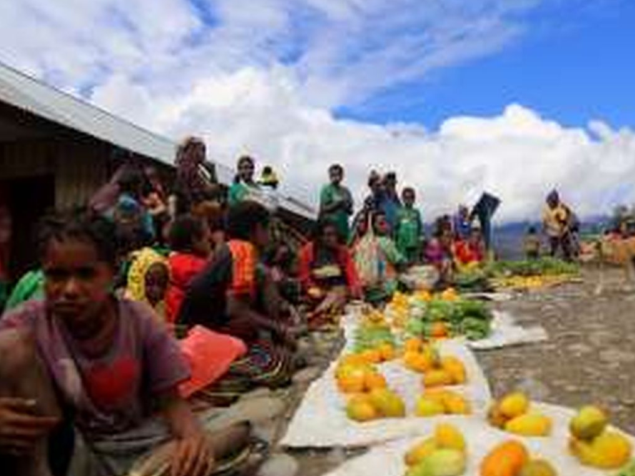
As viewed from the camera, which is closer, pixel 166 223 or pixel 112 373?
pixel 112 373

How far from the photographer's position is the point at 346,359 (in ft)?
21.2

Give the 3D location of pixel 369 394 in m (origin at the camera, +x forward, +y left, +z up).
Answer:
(5.25, -0.29, -0.87)

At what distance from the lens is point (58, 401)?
134 inches

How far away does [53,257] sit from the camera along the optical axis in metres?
3.31

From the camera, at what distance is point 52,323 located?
11.4 feet

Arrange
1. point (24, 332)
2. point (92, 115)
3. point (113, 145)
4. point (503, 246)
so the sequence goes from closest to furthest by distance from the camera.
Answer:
point (24, 332), point (113, 145), point (92, 115), point (503, 246)

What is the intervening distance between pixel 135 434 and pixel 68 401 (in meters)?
0.41

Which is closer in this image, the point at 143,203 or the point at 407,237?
the point at 143,203

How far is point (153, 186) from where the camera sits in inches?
401

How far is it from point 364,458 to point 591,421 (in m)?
0.98

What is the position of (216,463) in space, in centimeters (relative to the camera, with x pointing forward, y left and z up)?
(382, 41, -91)

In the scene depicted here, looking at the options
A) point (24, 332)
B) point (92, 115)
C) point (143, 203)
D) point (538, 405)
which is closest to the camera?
point (24, 332)

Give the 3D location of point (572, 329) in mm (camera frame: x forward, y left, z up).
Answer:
(7917, -2147, -774)

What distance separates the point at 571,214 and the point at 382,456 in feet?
61.4

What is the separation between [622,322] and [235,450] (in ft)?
16.7

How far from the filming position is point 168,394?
3720 millimetres

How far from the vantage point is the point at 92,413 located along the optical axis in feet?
11.9

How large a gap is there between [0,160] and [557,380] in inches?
403

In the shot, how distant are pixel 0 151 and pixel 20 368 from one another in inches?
445

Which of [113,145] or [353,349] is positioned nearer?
[353,349]

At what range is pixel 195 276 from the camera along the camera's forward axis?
6.62m

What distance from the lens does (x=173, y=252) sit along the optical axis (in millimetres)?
7072
